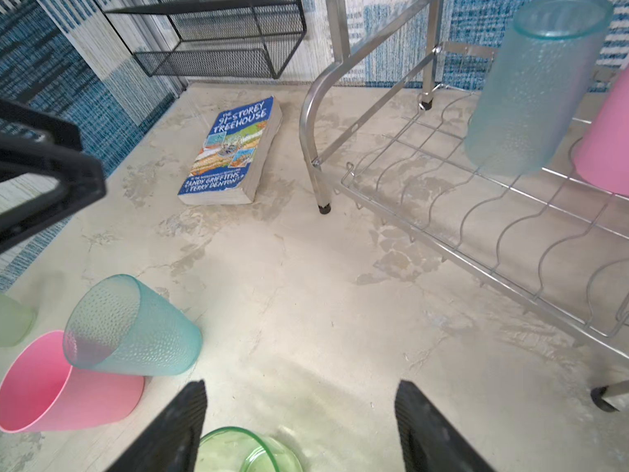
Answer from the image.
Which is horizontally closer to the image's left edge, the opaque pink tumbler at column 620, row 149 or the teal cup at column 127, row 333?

the teal cup

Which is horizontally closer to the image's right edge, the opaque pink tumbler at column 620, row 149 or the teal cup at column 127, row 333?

the opaque pink tumbler

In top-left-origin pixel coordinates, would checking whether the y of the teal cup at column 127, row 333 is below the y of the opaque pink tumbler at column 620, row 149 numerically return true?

no

